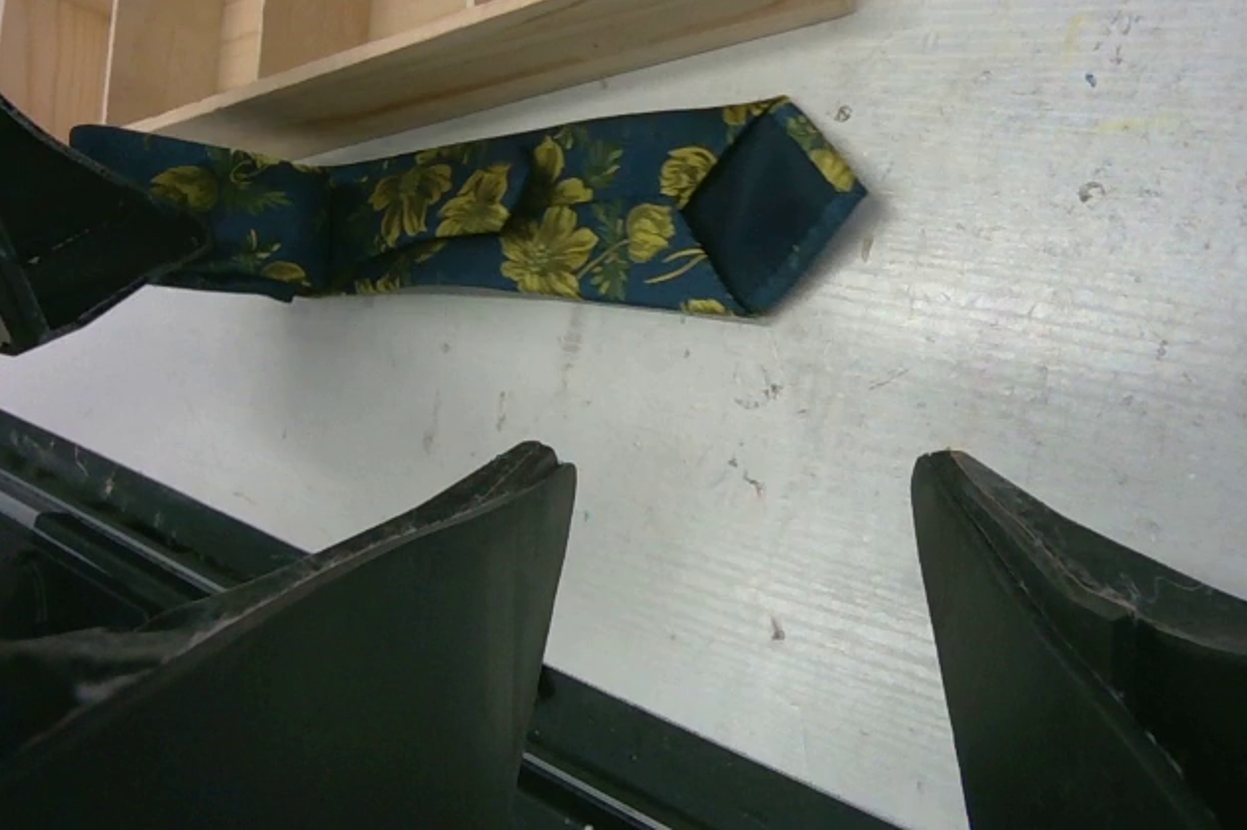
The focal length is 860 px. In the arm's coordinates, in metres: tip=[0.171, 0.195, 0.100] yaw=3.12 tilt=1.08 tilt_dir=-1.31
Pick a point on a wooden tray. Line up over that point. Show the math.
Wooden tray: pixel (291, 18)
Where the gripper would land: (912, 464)
Gap right in the image ≈ -0.235 m
Gap up in the image ≈ 0.175 m
Image right, in the arm's axes = (cos(yaw), sin(yaw)) = (cos(3.12), sin(3.12)) = (-1.000, 0.022)
Image up, in the arm's axes = (-sin(yaw), cos(yaw)) = (-0.022, -1.000)
Move = gap right × image right + gap up × image up = -0.235 × (-1.000, 0.022) + 0.175 × (-0.022, -1.000) = (0.231, -0.180) m
Goal = tip + move = (0.171, 0.195) + (0.231, -0.180) = (0.402, 0.015) m
Distance to move = √(0.231² + (-0.180)²) = 0.293 m
Lined up before the move (within 0.02 m)? 0.293 ≥ 0.02, so no
